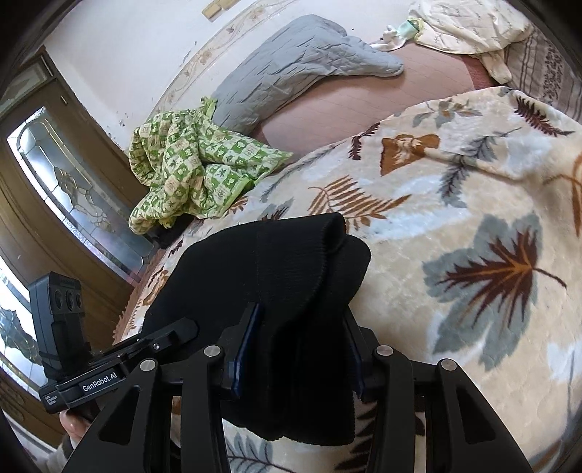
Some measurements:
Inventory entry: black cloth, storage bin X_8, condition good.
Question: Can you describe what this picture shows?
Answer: A gripper holds a bunched-up black cloth above a leaf-patterned cover, with a grey pillow, other fabrics and a dark door with decorative glass panels in the background.

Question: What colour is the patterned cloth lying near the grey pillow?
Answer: Green and white

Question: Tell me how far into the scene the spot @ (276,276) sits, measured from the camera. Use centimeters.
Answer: 12.3 cm

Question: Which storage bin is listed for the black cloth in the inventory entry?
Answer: The black cloth is listed in storage bin X_8.

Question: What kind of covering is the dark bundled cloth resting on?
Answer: A leaf-patterned fabric cover

